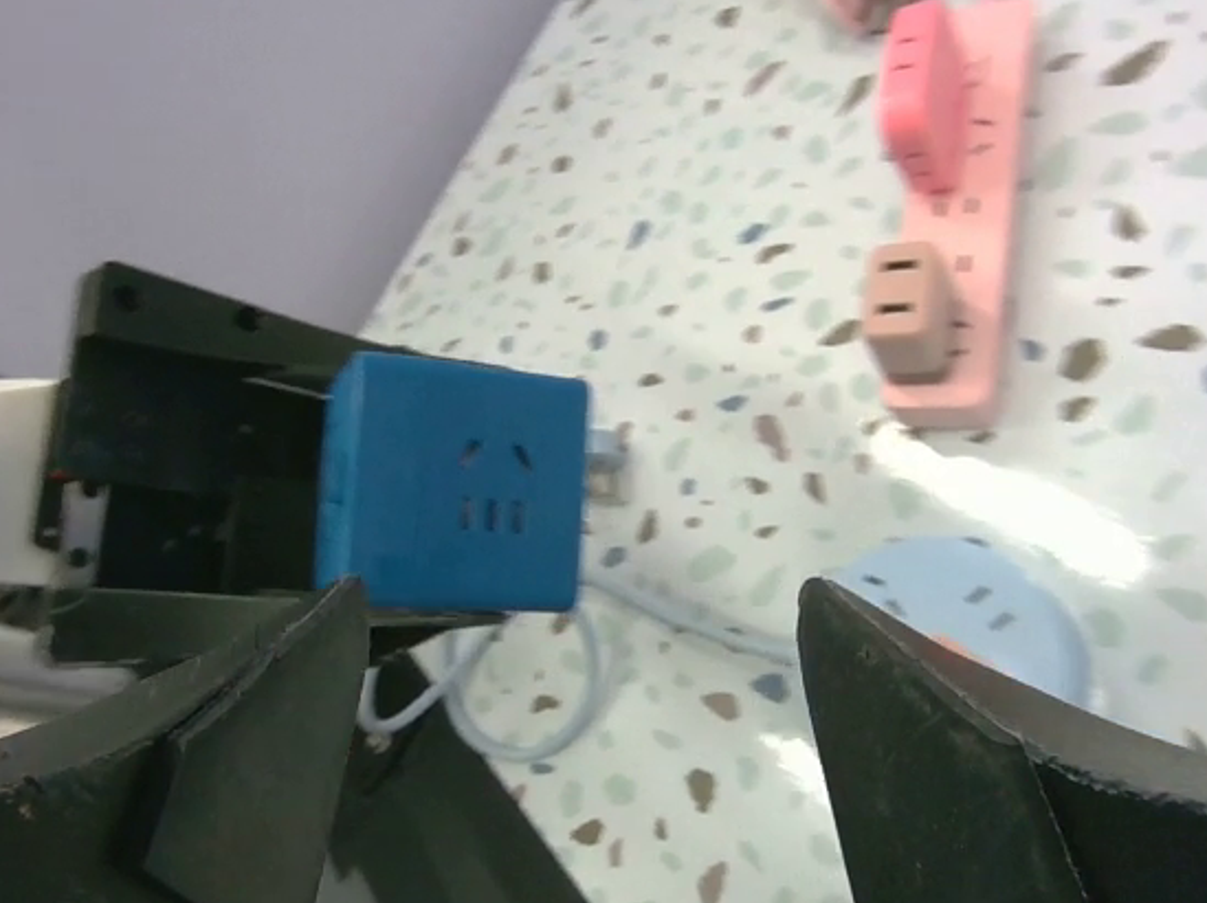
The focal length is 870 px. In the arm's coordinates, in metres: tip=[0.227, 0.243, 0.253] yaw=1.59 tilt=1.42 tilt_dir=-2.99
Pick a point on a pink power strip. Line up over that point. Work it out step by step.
Pink power strip: pixel (964, 220)
Going straight down, the gripper lands at: (1017, 782)
Gap right in the picture ~ 0.038 m, ignoring height (the point only appears left of the landing spot because of the viewpoint)
Gap up in the picture ~ 0.220 m
Picture right, in the arm's axes = (cos(yaw), sin(yaw)) = (cos(1.59), sin(1.59)) = (-0.019, 1.000)
Picture up, in the arm's axes = (-sin(yaw), cos(yaw)) = (-1.000, -0.019)
Move = gap right * picture right + gap up * picture up = 0.038 * (-0.019, 1.000) + 0.220 * (-1.000, -0.019) = (-0.221, 0.034) m
Goal = tip + move = (0.227, 0.243) + (-0.221, 0.034) = (0.006, 0.277) m
Length of the move = sqrt((-0.221)**2 + 0.034**2) = 0.224 m
Lined up to begin with (within 0.02 m)? 0.224 >= 0.02, so no
